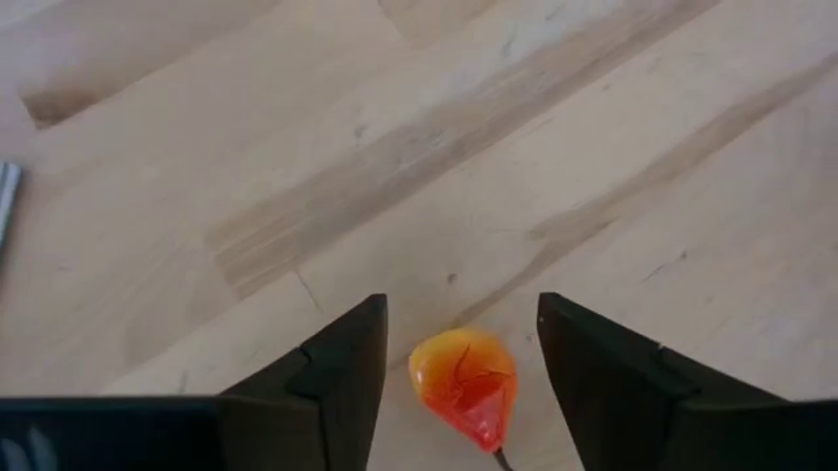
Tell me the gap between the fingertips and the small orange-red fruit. 2.1 centimeters.
